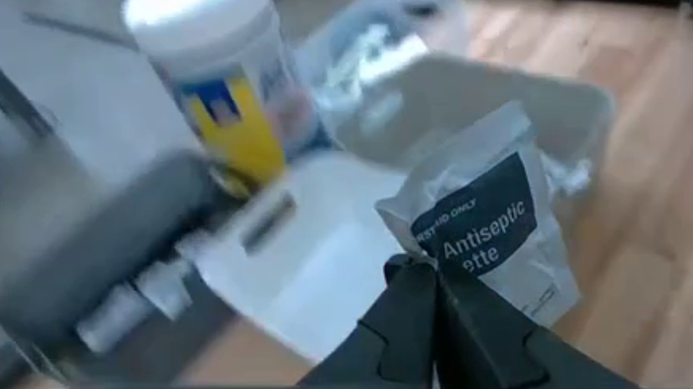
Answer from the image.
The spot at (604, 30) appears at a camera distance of 55.6cm.
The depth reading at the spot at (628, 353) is 30.8cm.
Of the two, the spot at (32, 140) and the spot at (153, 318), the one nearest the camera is the spot at (153, 318).
